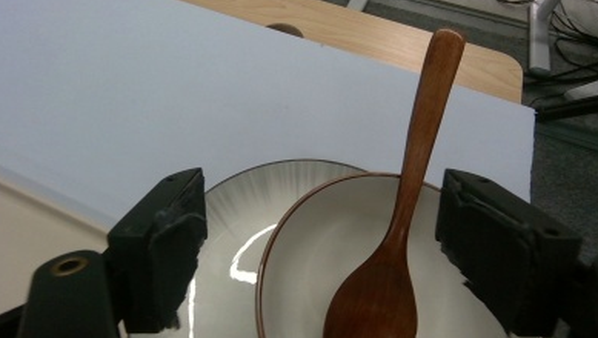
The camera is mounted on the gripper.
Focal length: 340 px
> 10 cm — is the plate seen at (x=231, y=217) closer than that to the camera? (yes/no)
No
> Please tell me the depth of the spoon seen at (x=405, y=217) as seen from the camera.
15.5 cm
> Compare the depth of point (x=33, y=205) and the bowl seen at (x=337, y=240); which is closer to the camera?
The bowl seen at (x=337, y=240)
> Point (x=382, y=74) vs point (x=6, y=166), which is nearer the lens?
Point (x=6, y=166)
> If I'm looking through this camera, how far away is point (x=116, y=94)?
27.7 cm
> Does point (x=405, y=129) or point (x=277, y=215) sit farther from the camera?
Point (x=405, y=129)
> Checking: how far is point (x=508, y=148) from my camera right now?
26.9 cm
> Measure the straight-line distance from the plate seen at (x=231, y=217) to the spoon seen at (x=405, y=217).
10.7 cm
